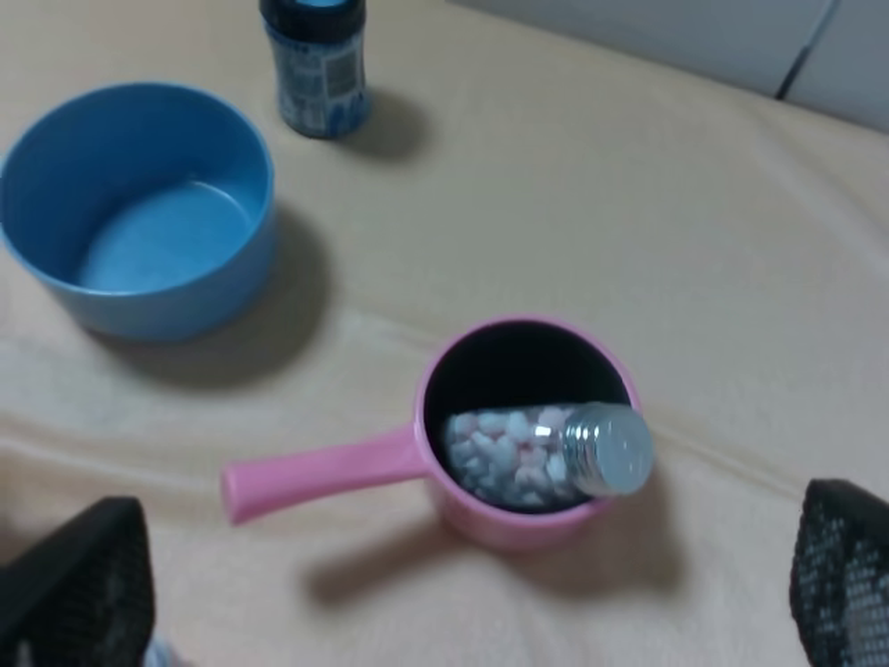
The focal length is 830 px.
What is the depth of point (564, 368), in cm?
34.9
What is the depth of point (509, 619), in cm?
33.4
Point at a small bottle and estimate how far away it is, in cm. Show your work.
Location: (316, 35)
Opposite edges: (277, 70), (363, 65)
Size in the image = √((363 - 277)² + (70 - 65)²) = 86 px
True size ≈ 4.3 cm
Distance = focal length · true size / size in the image = 830 · 4.3 / 86 = 41.5 cm
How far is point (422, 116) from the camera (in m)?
0.464
